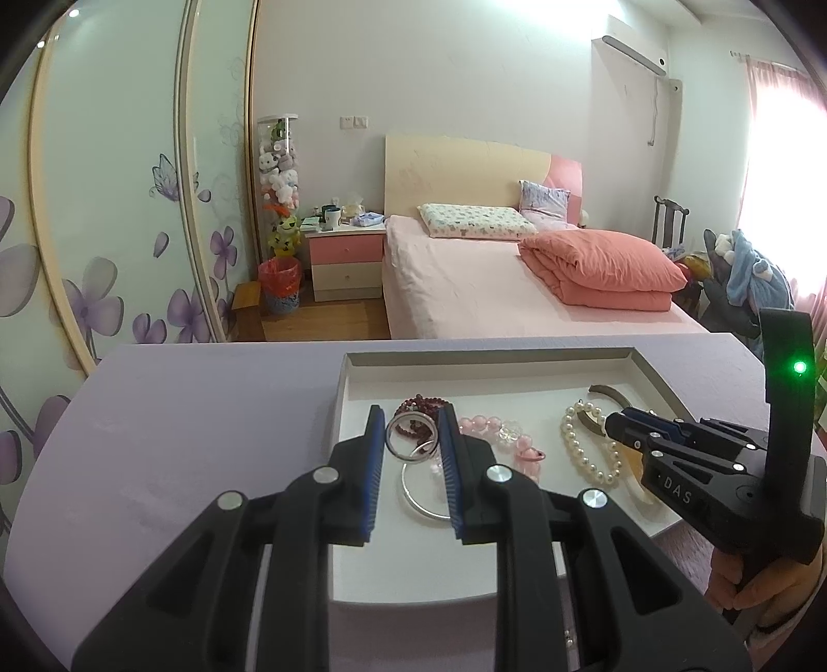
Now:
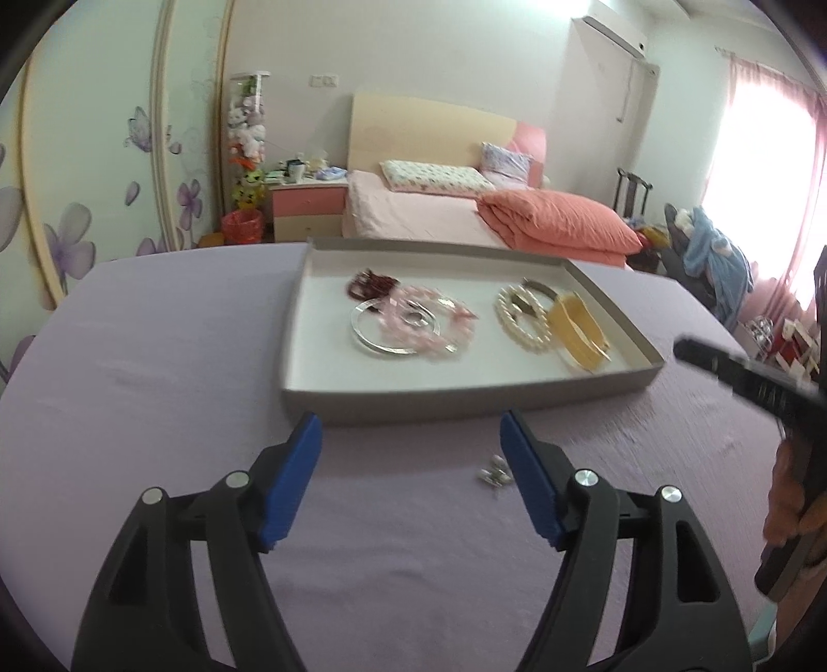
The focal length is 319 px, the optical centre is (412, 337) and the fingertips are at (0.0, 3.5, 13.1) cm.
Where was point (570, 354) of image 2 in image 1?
[638, 484]
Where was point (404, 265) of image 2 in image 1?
[455, 377]
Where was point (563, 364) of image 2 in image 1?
[631, 499]
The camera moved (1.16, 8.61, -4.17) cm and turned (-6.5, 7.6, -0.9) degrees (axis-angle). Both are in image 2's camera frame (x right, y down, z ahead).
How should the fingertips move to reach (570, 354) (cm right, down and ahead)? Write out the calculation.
Same point in image 1: (638, 484)
Lens distortion: too large to triangulate
Estimated depth ≈ 27.8 cm
Right of the camera ≈ 15.1 cm
Down from the camera ≈ 1.7 cm
Offset = (right, down, depth) - fingertips = (15.1, 1.7, 27.8) - (0.0, 3.5, 13.1) = (15.1, -1.8, 14.7) cm
Between the fingers? no
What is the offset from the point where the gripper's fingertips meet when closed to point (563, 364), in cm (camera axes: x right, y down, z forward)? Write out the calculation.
Same point in image 1: (631, 499)
Lens distortion: too large to triangulate
Estimated depth ≈ 26.7 cm
Right of the camera ≈ 13.8 cm
Down from the camera ≈ 2.4 cm
Offset = (right, down, depth) - fingertips = (13.8, 2.4, 26.7) - (0.0, 3.5, 13.1) = (13.8, -1.1, 13.6) cm
Between the fingers? no
